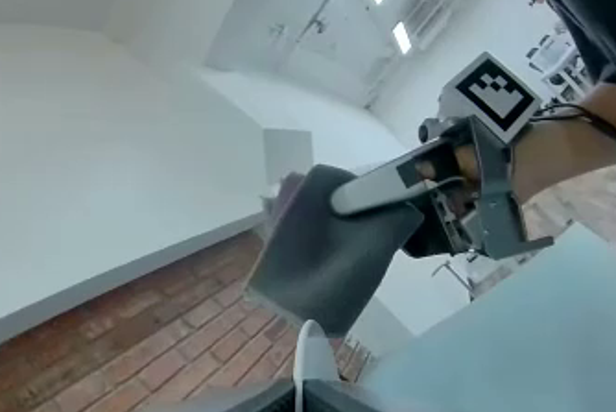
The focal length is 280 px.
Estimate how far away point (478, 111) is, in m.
0.177
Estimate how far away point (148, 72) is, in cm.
125.8
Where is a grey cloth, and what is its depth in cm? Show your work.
Position in the image: (323, 265)
Edges: (273, 220), (380, 279)
Size in pixels = √((380 − 273)² + (279 − 220)²) = 122 px
True size ≈ 10.0 cm
Distance from the camera = focal length × true size ÷ size in pixels = 280 × 10.0 ÷ 122 = 23.0 cm
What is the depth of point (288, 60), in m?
2.945
